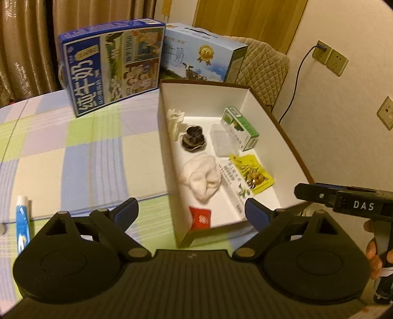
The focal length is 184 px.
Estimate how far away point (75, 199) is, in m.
0.299
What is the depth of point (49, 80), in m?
1.047
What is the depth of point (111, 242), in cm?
6.4
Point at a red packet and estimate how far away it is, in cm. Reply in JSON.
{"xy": [200, 218], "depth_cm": 30.4}
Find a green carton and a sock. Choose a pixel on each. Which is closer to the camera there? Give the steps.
Green carton: at (242, 126), depth ≈ 43.6 cm
Sock: at (202, 177), depth ≈ 32.5 cm
Comparison: 32.5 < 43.6
Answer: sock
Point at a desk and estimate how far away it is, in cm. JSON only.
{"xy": [73, 152], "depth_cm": 36.2}
